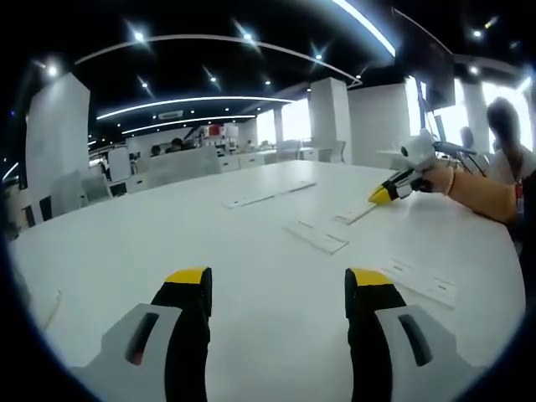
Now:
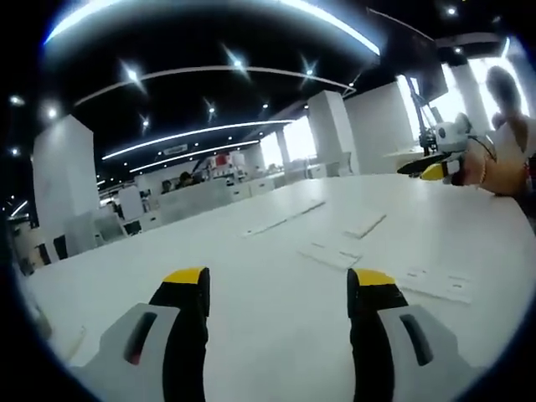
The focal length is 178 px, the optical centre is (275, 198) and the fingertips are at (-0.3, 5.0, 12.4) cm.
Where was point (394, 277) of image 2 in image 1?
[384, 271]
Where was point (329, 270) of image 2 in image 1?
[315, 250]
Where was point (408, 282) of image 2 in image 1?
[394, 275]
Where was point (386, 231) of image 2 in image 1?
[374, 223]
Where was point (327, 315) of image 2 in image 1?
[315, 295]
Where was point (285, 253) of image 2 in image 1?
[270, 228]
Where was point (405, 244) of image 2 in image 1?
[393, 238]
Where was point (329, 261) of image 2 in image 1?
[316, 242]
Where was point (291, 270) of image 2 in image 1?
[276, 247]
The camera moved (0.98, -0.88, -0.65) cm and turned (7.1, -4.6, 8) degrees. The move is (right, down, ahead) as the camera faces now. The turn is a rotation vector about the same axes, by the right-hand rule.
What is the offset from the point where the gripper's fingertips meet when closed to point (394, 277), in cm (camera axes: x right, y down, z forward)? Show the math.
Same point in image 1: (384, 271)
Lens distortion: too large to triangulate
Depth by eye ≈ 16.0 cm
Right of the camera ≈ 14.1 cm
Down from the camera ≈ 9.4 cm
Offset = (right, down, depth) - fingertips = (14.1, 9.4, 16.0) - (-0.3, 5.0, 12.4) = (14.4, 4.4, 3.6) cm
Would the fingertips close on that exact spot? no
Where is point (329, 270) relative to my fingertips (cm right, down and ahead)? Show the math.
Same point in image 1: (315, 250)
Lens distortion: too large to triangulate
Depth by eye ≈ 22.7 cm
Right of the camera ≈ 7.5 cm
Down from the camera ≈ 10.1 cm
Offset = (right, down, depth) - fingertips = (7.5, 10.1, 22.7) - (-0.3, 5.0, 12.4) = (7.8, 5.1, 10.3) cm
Would the fingertips close on that exact spot? no
